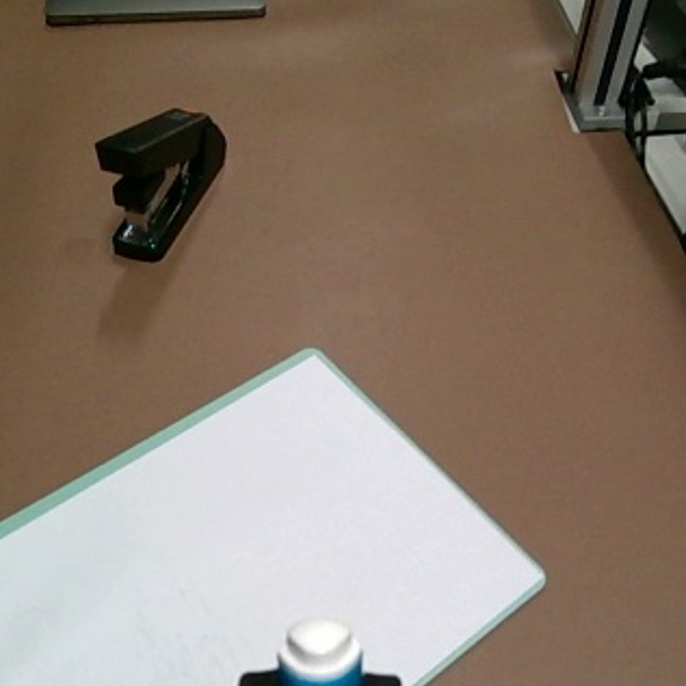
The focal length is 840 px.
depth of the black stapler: 23.3 inches.
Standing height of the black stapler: 3.4 inches.
